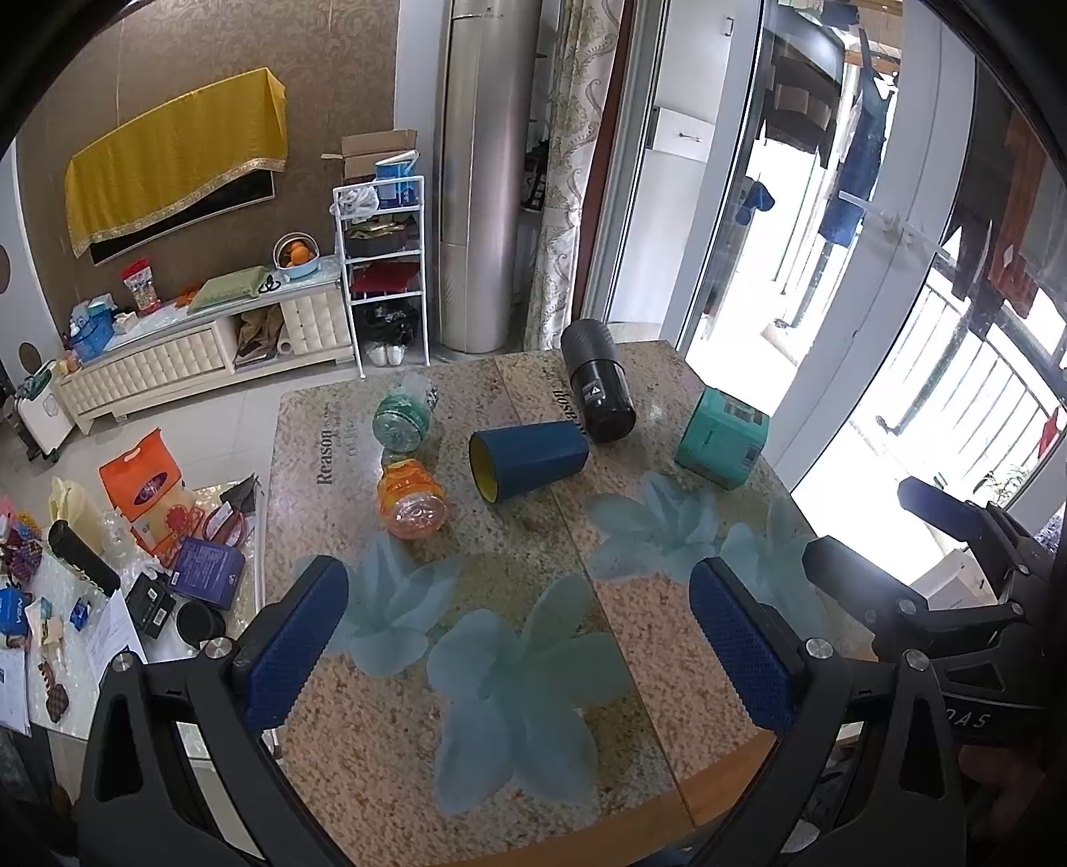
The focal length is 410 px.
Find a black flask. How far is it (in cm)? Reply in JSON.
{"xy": [591, 356], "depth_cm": 52.0}
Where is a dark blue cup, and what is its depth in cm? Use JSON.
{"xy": [520, 459], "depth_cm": 40.1}
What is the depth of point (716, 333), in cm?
200.0
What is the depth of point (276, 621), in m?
0.075
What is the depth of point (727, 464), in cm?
43.1
